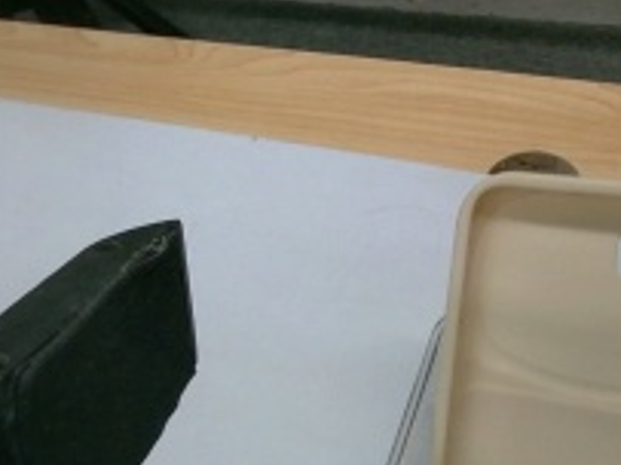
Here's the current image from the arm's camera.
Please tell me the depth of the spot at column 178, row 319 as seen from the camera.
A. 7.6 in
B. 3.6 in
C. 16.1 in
B. 3.6 in
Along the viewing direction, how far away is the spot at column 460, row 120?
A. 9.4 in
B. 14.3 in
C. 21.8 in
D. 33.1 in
B. 14.3 in
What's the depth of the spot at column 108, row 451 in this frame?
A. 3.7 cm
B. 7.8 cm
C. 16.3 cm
B. 7.8 cm
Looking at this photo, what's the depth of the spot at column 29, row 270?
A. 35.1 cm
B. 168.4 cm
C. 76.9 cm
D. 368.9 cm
A. 35.1 cm
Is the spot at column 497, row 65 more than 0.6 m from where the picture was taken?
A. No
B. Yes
B. Yes
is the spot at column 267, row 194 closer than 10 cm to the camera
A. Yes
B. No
B. No
